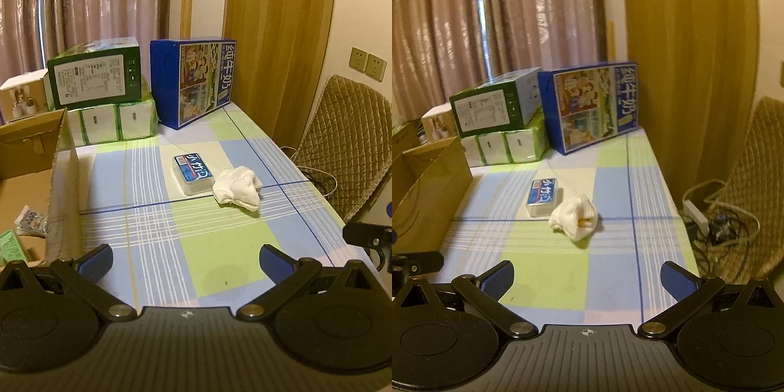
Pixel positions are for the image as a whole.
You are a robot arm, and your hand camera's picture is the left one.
how far the rolled white sock @ 237,192 from the open cardboard box @ 6,193
Tell me briefly.
46.3 cm or so.

What's the depth of the open cardboard box @ 6,193 in this frame? Tell me briefly.
Approximately 34.6 cm.

How far away from the viewer does the blue milk carton @ 196,83 sit? Answer in a sentence.
It's about 52.0 cm away.

Distance from the green carton @ 96,77 to the blue milk carton @ 196,83? Tell me briefly.
Roughly 25.0 cm in a straight line.

At what distance from the camera does the quilted chair @ 353,145 appear? Tell me briefly.
Looks like 67.0 cm.

Please report the distance between the lens and point 110,230. Answer in a sentence.
Point 110,230 sits about 32.6 cm away.

What distance separates the quilted chair @ 353,145 from the blue label @ 194,174? Tell me briefly.
Roughly 66.8 cm in a straight line.

nearer the camera? point 341,346 or the rolled white sock @ 237,192
Answer in a sentence.
Point 341,346 is closer to the camera.

